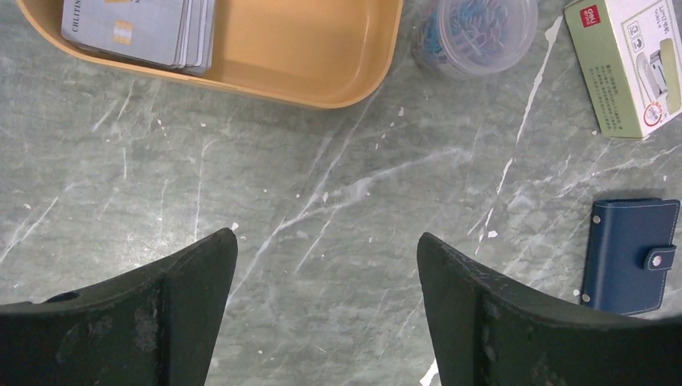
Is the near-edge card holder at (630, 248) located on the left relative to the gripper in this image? No
